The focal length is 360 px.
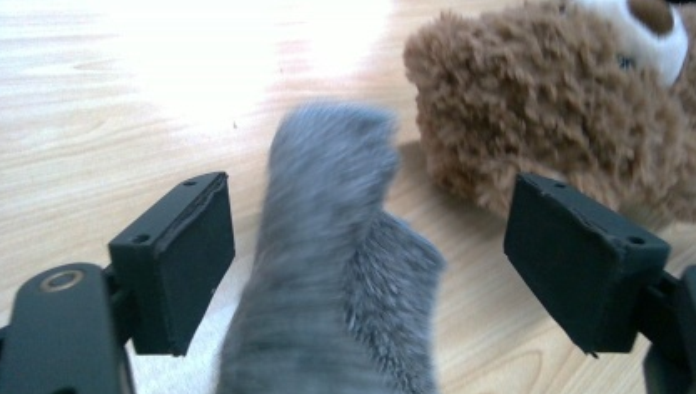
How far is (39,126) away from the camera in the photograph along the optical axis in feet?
0.658

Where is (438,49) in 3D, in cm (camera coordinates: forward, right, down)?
(19.7, 4.9, -8.0)

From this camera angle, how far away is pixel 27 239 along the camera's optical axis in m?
0.160

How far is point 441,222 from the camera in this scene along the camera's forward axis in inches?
8.91

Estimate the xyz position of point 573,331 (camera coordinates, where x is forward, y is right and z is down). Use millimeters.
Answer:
(76, 48, 28)

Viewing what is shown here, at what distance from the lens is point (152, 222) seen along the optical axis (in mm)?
74

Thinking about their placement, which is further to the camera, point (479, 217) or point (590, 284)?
point (479, 217)

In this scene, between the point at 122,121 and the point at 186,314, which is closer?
the point at 186,314

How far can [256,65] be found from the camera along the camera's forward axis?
28.6 cm

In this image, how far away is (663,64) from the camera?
0.561 feet

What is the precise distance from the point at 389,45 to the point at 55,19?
0.277 meters

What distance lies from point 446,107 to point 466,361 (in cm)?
13.2

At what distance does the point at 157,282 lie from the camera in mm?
68

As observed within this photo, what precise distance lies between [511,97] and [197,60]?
8.81 inches

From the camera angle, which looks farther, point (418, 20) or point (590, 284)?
point (418, 20)

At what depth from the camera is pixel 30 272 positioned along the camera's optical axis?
152 mm

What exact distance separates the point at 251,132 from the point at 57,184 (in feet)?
0.352

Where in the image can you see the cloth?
(334, 274)
